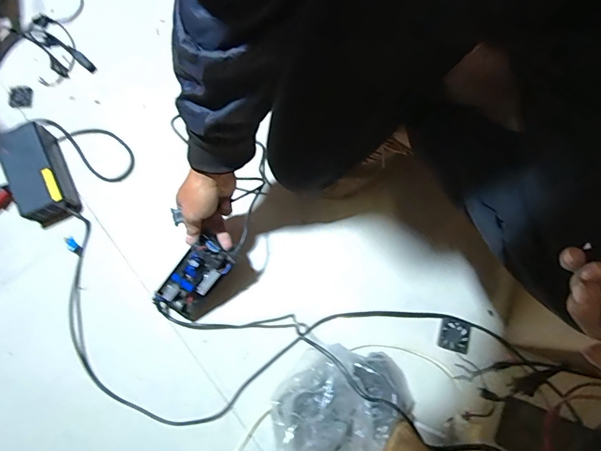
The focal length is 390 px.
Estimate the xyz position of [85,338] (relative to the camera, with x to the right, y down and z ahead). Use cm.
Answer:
(-36.3, 19.1, 65.3)

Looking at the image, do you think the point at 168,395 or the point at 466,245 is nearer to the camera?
the point at 168,395

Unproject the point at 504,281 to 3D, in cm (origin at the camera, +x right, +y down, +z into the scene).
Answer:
(36.5, 10.1, 69.0)

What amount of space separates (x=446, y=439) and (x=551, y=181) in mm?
460

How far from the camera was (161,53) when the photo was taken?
30.69 inches

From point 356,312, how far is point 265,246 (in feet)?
0.649

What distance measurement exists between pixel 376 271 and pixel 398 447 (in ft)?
0.900

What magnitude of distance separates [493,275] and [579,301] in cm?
47.3

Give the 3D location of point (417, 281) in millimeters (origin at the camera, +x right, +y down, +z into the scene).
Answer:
(208, 99, 683)

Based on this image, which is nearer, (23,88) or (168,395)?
(168,395)

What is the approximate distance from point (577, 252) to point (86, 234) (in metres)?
0.722

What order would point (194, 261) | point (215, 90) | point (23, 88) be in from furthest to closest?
point (23, 88)
point (194, 261)
point (215, 90)

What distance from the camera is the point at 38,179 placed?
0.651 m

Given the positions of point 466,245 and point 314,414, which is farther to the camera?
point 466,245

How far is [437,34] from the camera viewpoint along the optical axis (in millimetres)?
358

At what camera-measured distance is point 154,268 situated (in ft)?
2.290

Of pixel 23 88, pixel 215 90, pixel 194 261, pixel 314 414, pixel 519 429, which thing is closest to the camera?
pixel 215 90

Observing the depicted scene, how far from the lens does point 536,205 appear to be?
1.201ft

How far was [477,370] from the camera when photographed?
0.653m

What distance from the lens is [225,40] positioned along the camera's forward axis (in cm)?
33.5

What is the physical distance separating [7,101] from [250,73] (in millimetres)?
650

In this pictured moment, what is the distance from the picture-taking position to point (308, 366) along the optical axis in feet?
1.916

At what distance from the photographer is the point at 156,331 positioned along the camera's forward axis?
663 millimetres
